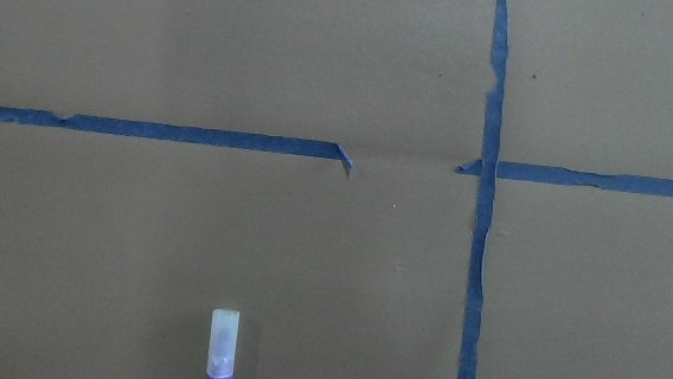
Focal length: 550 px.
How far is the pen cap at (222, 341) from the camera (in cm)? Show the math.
Actual span ≈ 3.8 cm
Edge pixels: (219, 378), (226, 309)
Span in pixels = sqrt((226 - 219)^2 + (378 - 309)^2) = 69 px
Depth = focal length * actual span / span in pixels = 550 * 3.8 / 69 = 30.3 cm
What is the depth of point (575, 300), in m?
0.316
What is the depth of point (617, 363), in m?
0.312
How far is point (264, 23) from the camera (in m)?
0.340
